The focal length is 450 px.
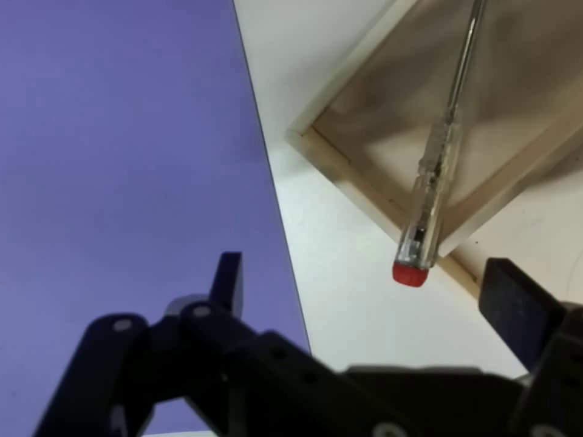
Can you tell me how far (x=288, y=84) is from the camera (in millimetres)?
218

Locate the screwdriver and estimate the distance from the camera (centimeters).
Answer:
(431, 188), 19.9 centimeters

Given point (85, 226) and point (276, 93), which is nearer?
point (276, 93)

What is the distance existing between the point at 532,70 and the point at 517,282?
10.9cm

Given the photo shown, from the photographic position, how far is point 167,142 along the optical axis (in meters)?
0.237

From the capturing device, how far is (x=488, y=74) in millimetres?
201

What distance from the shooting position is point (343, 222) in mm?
237

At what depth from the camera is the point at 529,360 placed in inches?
5.25

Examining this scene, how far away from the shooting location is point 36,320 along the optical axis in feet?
0.954

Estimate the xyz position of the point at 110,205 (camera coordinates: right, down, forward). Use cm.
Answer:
(-10.5, -0.8, 25.4)

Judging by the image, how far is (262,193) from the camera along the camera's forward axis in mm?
239

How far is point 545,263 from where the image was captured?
0.226m

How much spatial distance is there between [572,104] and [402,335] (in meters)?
0.143

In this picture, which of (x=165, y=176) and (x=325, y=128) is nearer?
(x=325, y=128)

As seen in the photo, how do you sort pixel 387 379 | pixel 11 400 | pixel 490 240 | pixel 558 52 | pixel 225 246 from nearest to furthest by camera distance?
pixel 387 379
pixel 558 52
pixel 490 240
pixel 225 246
pixel 11 400

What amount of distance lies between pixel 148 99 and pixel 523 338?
19.9 cm

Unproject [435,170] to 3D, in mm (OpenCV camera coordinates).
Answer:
(64, -21, 200)

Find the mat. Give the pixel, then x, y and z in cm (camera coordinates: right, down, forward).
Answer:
(102, 152), at (-10.4, -3.7, 24.4)

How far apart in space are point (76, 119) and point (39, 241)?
83mm
